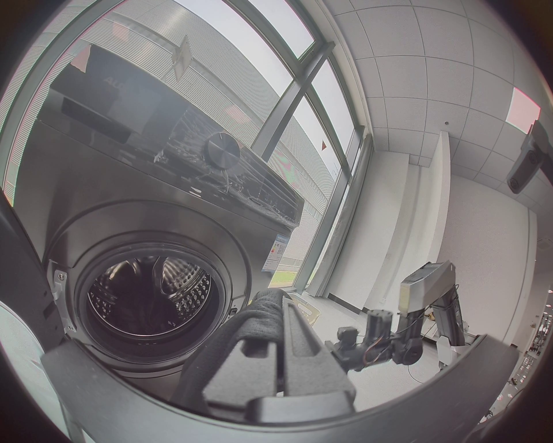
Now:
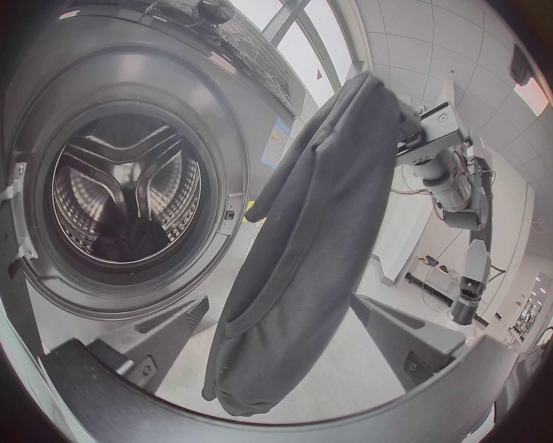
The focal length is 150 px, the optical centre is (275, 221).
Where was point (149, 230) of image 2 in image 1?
[163, 309]
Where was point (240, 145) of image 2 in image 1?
[244, 264]
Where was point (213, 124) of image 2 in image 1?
[223, 255]
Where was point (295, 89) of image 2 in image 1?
[295, 207]
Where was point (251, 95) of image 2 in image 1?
[254, 226]
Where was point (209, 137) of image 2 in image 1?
[220, 264]
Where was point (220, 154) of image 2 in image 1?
[228, 273]
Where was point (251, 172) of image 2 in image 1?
[252, 280]
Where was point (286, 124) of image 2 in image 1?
[285, 236]
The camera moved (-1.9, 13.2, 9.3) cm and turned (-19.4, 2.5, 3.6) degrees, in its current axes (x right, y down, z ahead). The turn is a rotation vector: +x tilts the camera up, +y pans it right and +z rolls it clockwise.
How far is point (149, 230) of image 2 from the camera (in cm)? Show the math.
Match in image 1: (163, 309)
Lens distortion: too large to triangulate
Depth by eye ~ 32.9 cm
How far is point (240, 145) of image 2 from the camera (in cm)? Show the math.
Match in image 1: (244, 264)
Lens distortion: too large to triangulate
Depth by eye ~ 26.4 cm
